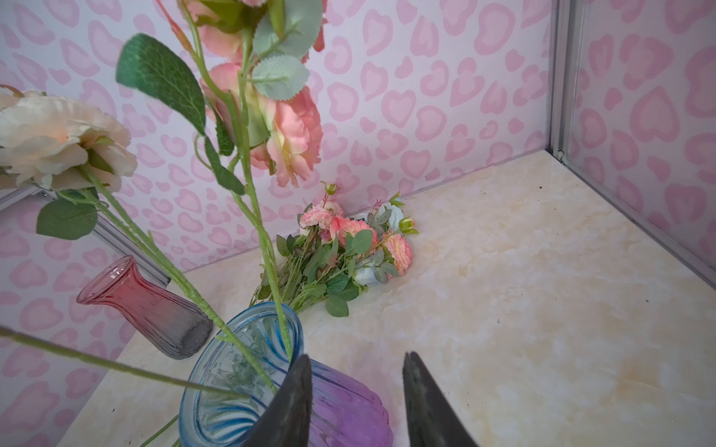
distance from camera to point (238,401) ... 7.9 inches
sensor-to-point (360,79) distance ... 19.9 inches
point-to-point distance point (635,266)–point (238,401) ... 18.7 inches
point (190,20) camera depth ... 4.8 inches
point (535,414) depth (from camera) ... 10.4 inches
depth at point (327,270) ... 18.2 inches
